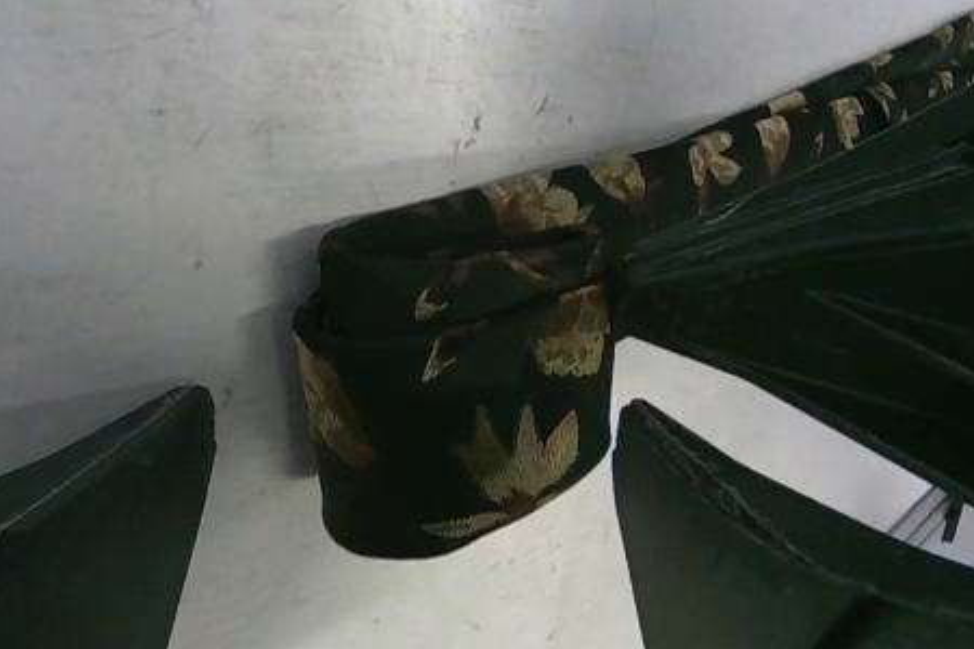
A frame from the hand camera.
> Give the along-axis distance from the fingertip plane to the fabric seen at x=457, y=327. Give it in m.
I'd say 0.008 metres.
